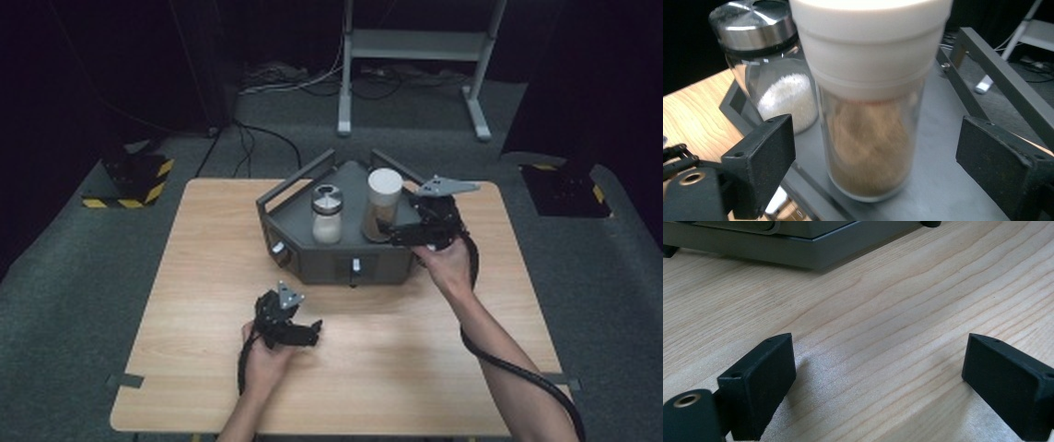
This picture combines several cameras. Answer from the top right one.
Input: Distance of the grey tray at 944,183 from camera < 400 mm? True or false?
Output: True.
Input: Tell me the distance from the viewpoint to the spot at 736,50. Roughly is fine.
Output: Around 172 mm.
Input: From the camera, how far is the spot at 935,202? Roughly is fine.
Output: Around 197 mm.
Input: Tell me the distance from the camera to the spot at 706,121. Roughly is fine.
Output: Around 355 mm.
Input: Are the camera and the spot at 928,184 more than 91 mm apart? True or false?
Output: True.
Input: How far apart are the grey tray at 944,183 and the spot at 928,184 in real space, point to point? Roughly is fine.
Output: Around 17 mm.
